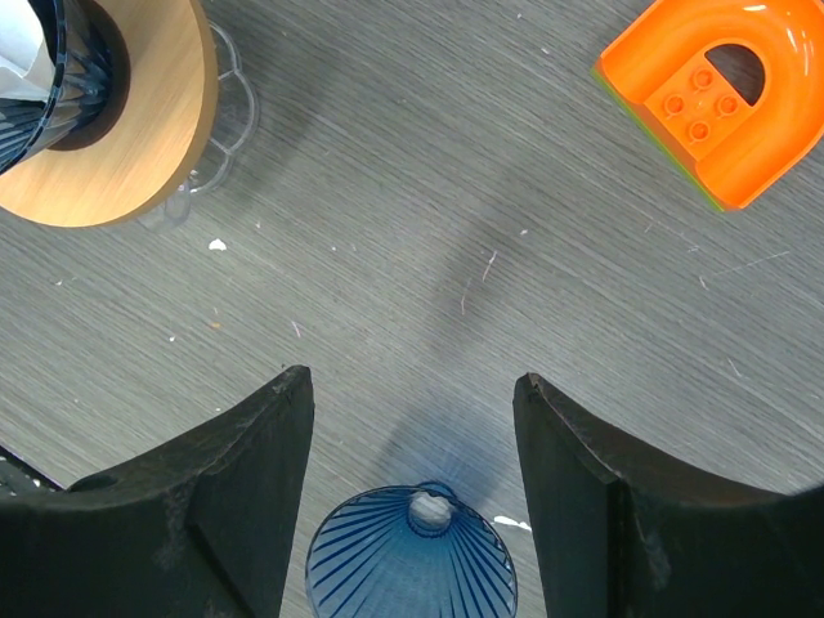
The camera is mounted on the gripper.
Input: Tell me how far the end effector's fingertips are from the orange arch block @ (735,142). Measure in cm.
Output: 20.1
